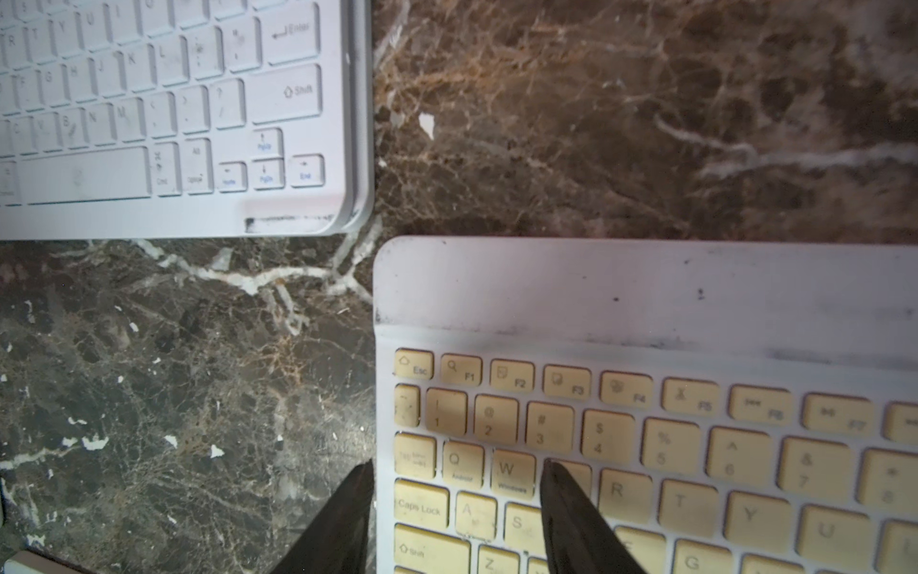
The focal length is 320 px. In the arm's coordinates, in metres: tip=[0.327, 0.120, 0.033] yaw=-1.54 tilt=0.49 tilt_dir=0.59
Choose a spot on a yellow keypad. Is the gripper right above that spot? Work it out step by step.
Yellow keypad: at (696, 447)
Going straight down, the gripper lands at: (467, 453)
Gap right in the image ≈ 0.065 m
Gap up in the image ≈ 0.011 m
Image right, in the arm's axes = (cos(yaw), sin(yaw)) = (cos(-1.54), sin(-1.54)) = (0.031, -1.000)
Image up, in the arm's axes = (-sin(yaw), cos(yaw)) = (1.000, 0.031)
Move = gap right * image right + gap up * image up = 0.065 * (0.031, -1.000) + 0.011 * (1.000, 0.031) = (0.013, -0.065) m
Goal = tip + move = (0.327, 0.120) + (0.013, -0.065) = (0.340, 0.055) m
Distance to move = sqrt(0.013^2 + (-0.065)^2) = 0.066 m
Lined up (within 0.02 m)? 0.066 >= 0.02, so no
